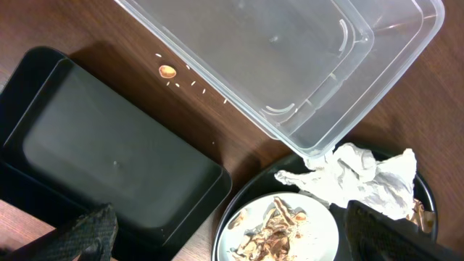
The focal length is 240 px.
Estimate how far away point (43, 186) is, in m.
0.313
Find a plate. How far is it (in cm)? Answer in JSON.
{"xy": [322, 246], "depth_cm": 37.6}
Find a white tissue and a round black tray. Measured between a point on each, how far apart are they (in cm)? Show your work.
White tissue: at (349, 177), depth: about 31.6 cm
Round black tray: at (263, 185), depth: about 34.3 cm
Difference across the image: about 11.3 cm
Depth difference = 34.3 - 31.6 = 2.7 cm
Straight-line distance = sqrt(difference across the image^2 + depth difference^2) = sqrt(11.3^2 + 2.7^2) = 11.6 cm
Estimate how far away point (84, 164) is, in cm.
31.3
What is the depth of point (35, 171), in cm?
30.8
